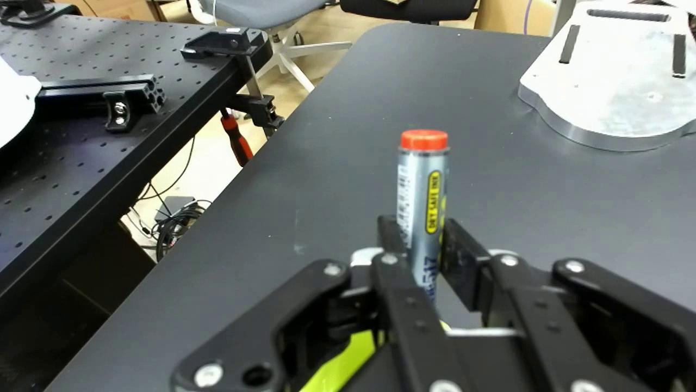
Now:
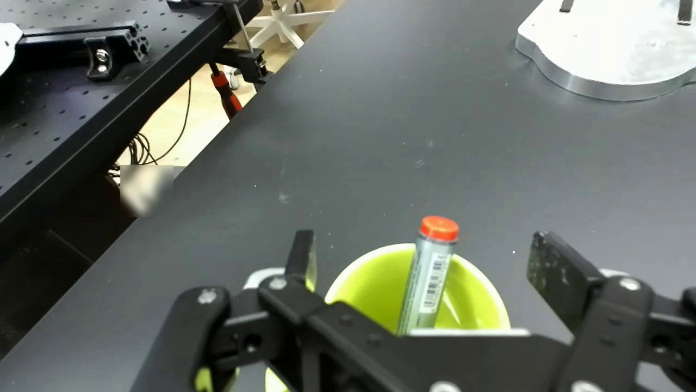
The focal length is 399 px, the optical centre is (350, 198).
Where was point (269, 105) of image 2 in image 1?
[280, 153]
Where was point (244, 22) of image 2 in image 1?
[255, 70]
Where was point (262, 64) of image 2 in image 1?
[272, 110]
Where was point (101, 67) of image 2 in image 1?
[119, 119]
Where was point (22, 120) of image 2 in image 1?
[40, 172]
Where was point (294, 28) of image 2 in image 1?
[294, 60]
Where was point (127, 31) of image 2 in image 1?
[145, 85]
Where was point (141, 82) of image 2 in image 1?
[158, 134]
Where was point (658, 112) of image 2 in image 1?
[660, 163]
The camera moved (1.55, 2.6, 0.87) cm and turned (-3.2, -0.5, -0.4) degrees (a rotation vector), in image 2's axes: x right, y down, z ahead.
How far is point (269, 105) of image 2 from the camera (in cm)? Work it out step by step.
In image 1: (280, 153)
Lens distortion: small
Without the rotation = (280, 153) rotated by (3.2, 0.5, 0.4) degrees = (283, 130)
Disparity in y = 130 - 105 = 25 px
Pixels from centre = 130 - 198 = -68 px
Depth = (focal length · move down - pixels from centre · move ahead) / disparity = (399 · 2.6 - (-68) · 0.87) / 25 = (1037.4 - (-59.16)) / 25 = 1096.56 / 25 = 43.9 cm
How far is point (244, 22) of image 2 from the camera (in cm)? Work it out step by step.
In image 1: (255, 70)
Lens distortion: small
Without the rotation = (255, 70) rotated by (3.2, 0.5, 0.4) degrees = (258, 45)
Disparity in y = 45 - 22 = 23 px
Pixels from centre = 45 - 198 = -153 px
Depth = (focal length · move down - pixels from centre · move ahead) / disparity = (399 · 2.6 - (-153) · 0.87) / 23 = (1037.4 - (-133.11)) / 23 = 1170.51 / 23 = 50.9 cm
